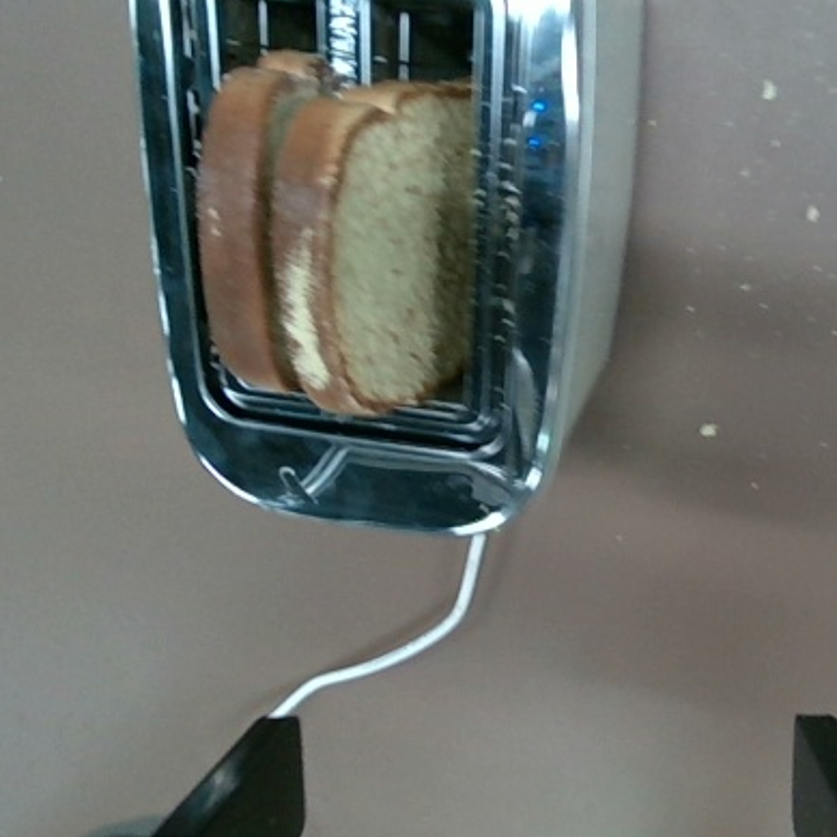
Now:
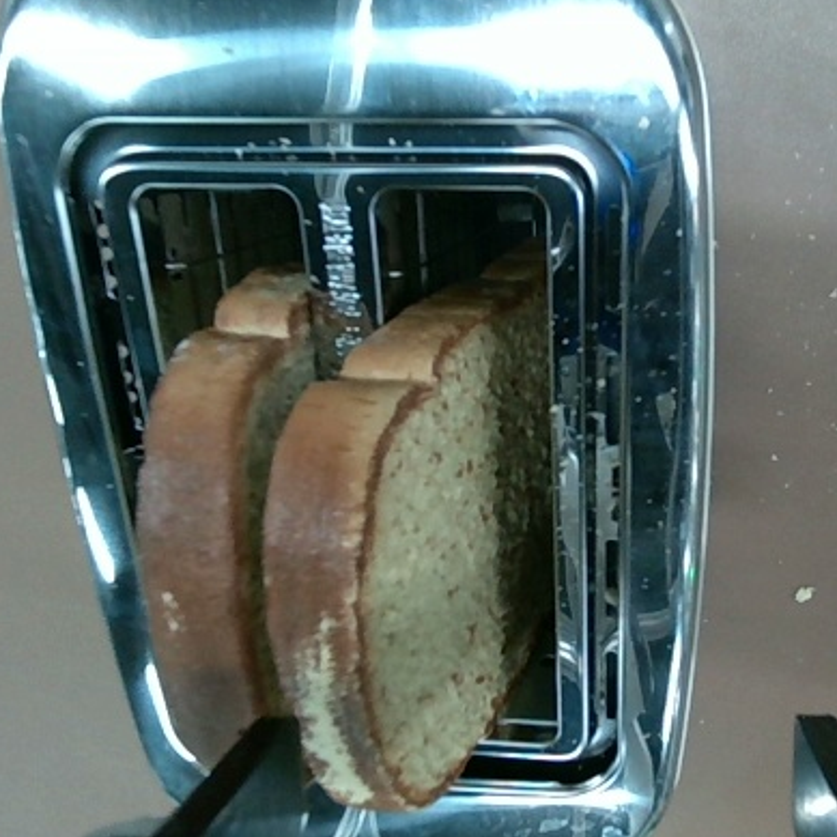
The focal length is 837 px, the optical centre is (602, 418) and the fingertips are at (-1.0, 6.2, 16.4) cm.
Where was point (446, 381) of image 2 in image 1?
[403, 118]
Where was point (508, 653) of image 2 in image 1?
[439, 356]
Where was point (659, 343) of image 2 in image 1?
[545, 109]
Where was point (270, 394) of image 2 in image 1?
[287, 106]
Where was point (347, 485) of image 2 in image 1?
[328, 146]
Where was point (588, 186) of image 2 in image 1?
out of view
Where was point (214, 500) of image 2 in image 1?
[246, 149]
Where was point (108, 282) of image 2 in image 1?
[187, 44]
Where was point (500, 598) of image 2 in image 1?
[435, 309]
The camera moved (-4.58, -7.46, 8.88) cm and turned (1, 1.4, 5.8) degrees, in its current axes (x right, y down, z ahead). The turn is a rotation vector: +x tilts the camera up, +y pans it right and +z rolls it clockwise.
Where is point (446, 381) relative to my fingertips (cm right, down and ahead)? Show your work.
Match in image 1: (403, 118)
Lens distortion: small
Without the rotation = (403, 118) rotated by (-1, -1.4, -5.8) degrees = (354, 155)
Shift in y = 155 - 381 = -226 px
Pixels from centre = 155 - 418 = -263 px
Depth = (focal length * move down - pixels from centre * move ahead) / shift = (837 * (-7.46) - (-263) * 8.88) / (-226) = (-6244.02 - (-2335.44)) / (-226) = -3908.58 / (-226) = 17.3 cm
Right of the camera = (x - centre x) * depth / focal length = (446 - 602) * 17.3 / 837 = -3.2 cm
Down from the camera = (y - centre y) * depth / focal length = (381 - 418) * 17.3 / 837 = -0.8 cm
Offset = (right, down, depth) - fingertips = (-3.2, -0.8, 17.3) - (-1.0, 6.2, 16.4) = (-2.2, -7.0, 0.9) cm
Between the fingers? no
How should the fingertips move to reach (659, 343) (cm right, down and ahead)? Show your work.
Match in image 1: (545, 109)
Lens distortion: small
Without the rotation = (545, 109) rotated by (-1, -1.4, -5.8) degrees = (495, 133)
Shift in y = 133 - 343 = -210 px
Pixels from centre = 133 - 418 = -285 px
Depth = (focal length * move down - pixels from centre * move ahead) / shift = (837 * (-7.46) - (-285) * 8.88) / (-210) = (-6244.02 - (-2530.8)) / (-210) = -3713.22 / (-210) = 17.7 cm
Right of the camera = (x - centre x) * depth / focal length = (659 - 602) * 17.7 / 837 = 1.2 cm
Down from the camera = (y - centre y) * depth / focal length = (343 - 418) * 17.7 / 837 = -1.6 cm
Offset = (right, down, depth) - fingertips = (1.2, -1.6, 17.7) - (-1.0, 6.2, 16.4) = (2.2, -7.8, 1.3) cm
Between the fingers? no
